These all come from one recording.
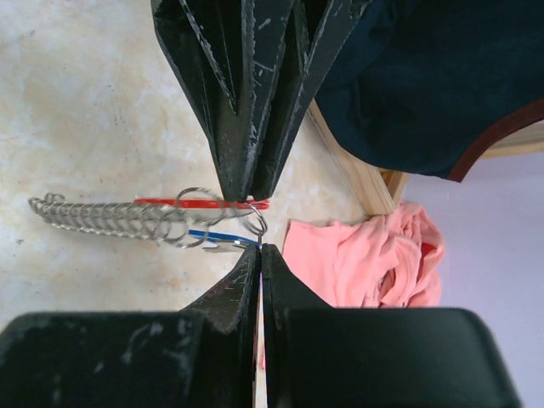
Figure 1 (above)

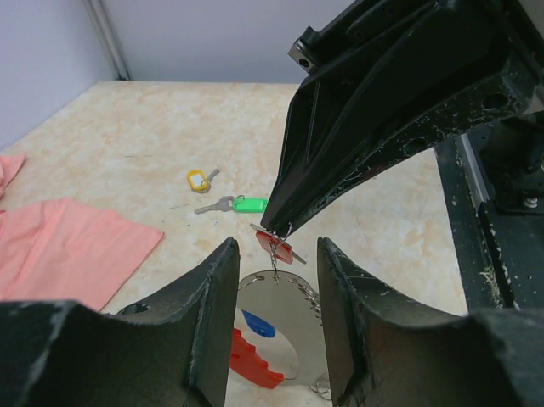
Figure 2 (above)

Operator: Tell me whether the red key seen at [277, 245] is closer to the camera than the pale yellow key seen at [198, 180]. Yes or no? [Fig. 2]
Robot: Yes
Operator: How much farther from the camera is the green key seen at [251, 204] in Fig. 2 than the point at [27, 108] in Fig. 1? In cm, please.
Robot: 18.4 centimetres
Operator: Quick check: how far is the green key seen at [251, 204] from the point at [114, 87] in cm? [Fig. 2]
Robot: 51.8 centimetres
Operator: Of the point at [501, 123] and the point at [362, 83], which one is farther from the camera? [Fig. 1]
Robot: The point at [362, 83]
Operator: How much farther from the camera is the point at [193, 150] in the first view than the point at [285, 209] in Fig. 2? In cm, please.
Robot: 17.1 centimetres
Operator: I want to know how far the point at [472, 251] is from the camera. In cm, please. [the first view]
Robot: 58.0 centimetres
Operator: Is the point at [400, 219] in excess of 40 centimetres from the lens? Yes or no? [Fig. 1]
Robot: Yes
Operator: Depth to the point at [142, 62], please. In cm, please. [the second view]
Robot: 78.6 centimetres
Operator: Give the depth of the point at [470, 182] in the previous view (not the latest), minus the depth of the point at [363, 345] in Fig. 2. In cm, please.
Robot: 53.1 centimetres
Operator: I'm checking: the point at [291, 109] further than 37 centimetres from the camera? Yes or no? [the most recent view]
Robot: No
